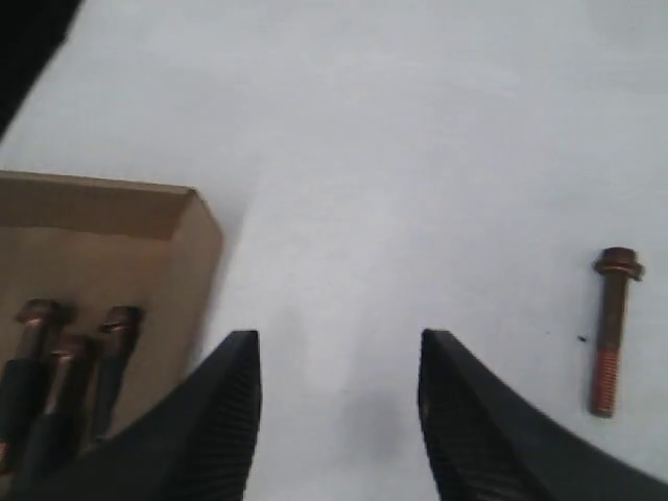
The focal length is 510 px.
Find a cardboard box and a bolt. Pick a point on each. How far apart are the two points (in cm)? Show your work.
Cardboard box: at (89, 244), depth ≈ 27.7 cm
Bolt: at (618, 265), depth ≈ 24.2 cm
Gap across the image ≈ 26.3 cm
Depth gap = 27.7 − 24.2 = 3.5 cm
Straight-line distance = √(gap across the image² + depth gap²) = √(26.3² + 3.5²) = 26.5 cm
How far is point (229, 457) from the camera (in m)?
0.091
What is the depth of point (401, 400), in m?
0.229
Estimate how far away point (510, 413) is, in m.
0.081
